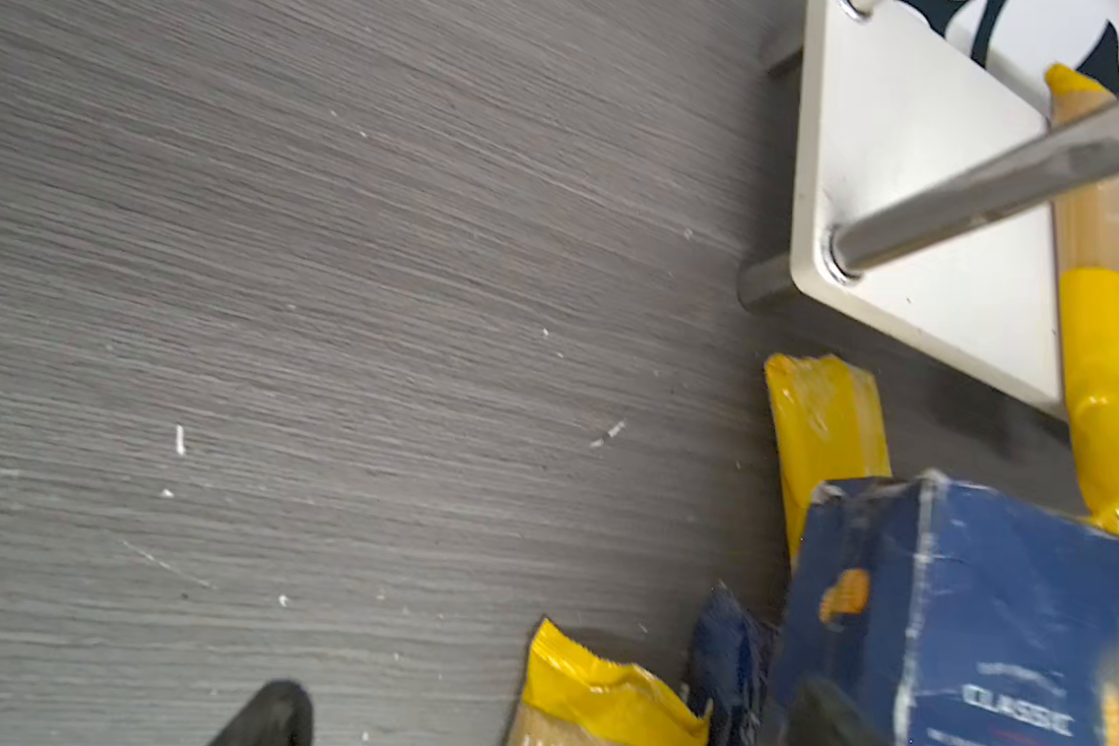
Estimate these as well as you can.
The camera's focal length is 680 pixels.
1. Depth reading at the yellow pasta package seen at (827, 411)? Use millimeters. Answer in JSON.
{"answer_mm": 366}
